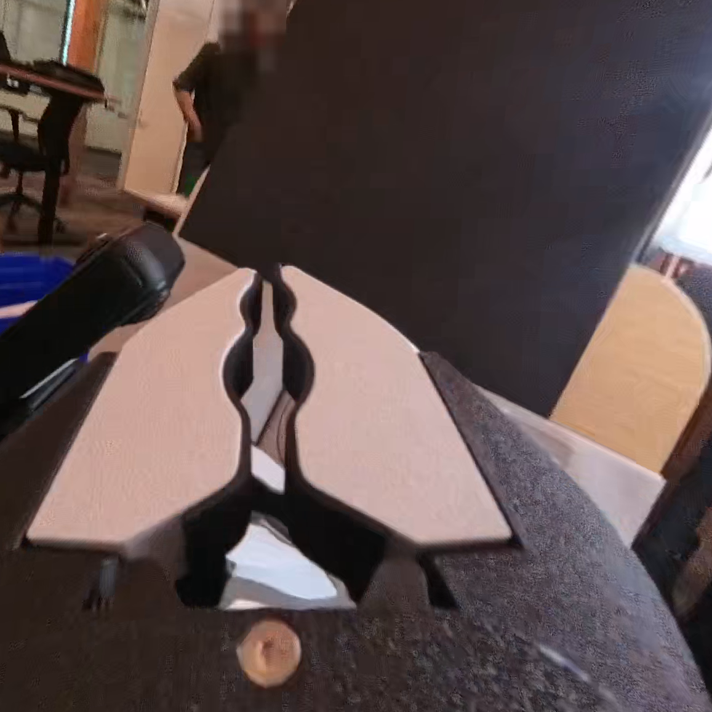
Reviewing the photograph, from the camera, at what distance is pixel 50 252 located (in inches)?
115.04

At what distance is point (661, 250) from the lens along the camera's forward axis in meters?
0.37

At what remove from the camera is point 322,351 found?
3.82 inches

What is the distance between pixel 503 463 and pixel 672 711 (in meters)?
0.03

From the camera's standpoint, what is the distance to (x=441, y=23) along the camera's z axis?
1.048 ft

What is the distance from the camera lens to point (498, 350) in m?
0.28

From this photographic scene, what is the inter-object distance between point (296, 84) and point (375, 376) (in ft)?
1.10

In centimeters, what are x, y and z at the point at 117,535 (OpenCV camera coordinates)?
(-3.1, 2.3, 6.2)

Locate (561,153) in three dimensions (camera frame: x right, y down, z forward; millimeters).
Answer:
(110, -114, 287)

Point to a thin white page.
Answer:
[264, 365]

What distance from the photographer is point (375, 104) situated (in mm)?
327

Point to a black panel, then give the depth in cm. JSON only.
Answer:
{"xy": [511, 96], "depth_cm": 30.0}

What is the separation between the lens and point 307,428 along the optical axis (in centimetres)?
8.1

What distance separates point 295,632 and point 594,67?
1.085 feet

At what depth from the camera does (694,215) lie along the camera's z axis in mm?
345
